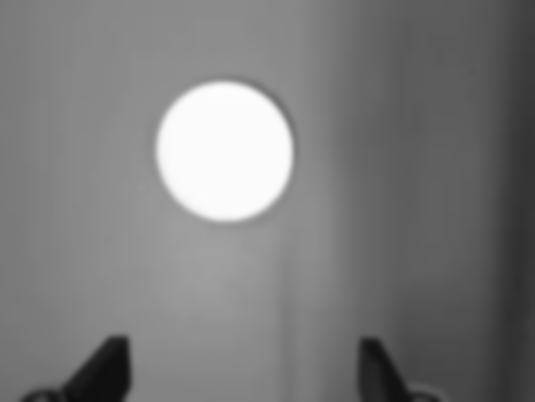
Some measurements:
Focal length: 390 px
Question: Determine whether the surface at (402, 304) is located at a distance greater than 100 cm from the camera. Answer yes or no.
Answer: No.

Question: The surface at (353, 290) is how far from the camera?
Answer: Approx. 56.4 cm.

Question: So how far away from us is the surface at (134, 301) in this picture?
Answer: Approx. 58.5 cm.

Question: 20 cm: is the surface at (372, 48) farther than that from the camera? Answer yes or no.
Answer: Yes.

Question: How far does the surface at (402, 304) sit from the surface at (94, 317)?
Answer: Approx. 46.5 cm.

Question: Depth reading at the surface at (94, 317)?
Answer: Approx. 59.3 cm.

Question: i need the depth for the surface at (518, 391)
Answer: Approx. 57.3 cm.

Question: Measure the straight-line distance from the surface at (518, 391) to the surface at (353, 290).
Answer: Approx. 30.0 cm.

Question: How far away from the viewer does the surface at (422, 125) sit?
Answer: Approx. 52.1 cm.

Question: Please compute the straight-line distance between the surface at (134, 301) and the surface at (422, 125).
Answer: Approx. 48.5 cm.

